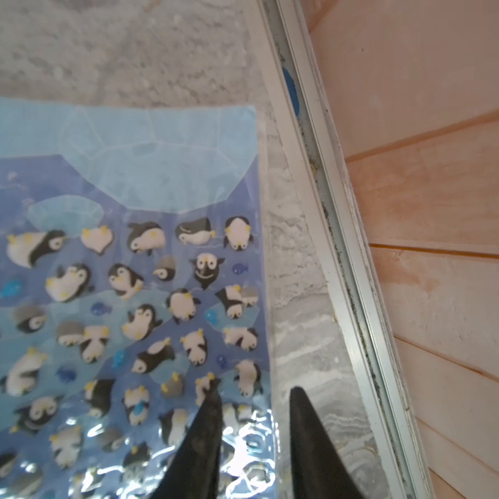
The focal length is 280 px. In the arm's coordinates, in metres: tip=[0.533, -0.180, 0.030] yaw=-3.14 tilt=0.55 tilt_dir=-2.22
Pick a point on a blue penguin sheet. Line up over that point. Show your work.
Blue penguin sheet: at (91, 280)
Spot straight below the gripper: (250, 389)
Error right in the picture ≈ -0.052 m
Error up in the picture ≈ 0.041 m
Picture right, in the arm's axes = (cos(yaw), sin(yaw)) = (cos(-3.14), sin(-3.14)) = (-1.000, -0.002)
Picture up, in the arm's axes = (-sin(yaw), cos(yaw)) = (0.002, -1.000)
Move = error right × picture right + error up × picture up = -0.052 × (-1.000, -0.002) + 0.041 × (0.002, -1.000) = (0.052, -0.041) m
Target = tip + move = (0.533, -0.180) + (0.052, -0.041) = (0.585, -0.221) m
Length of the move = √(0.052² + (-0.041)²) = 0.066 m
Already lined up (within 0.02 m)? 0.066 ≥ 0.02, so no
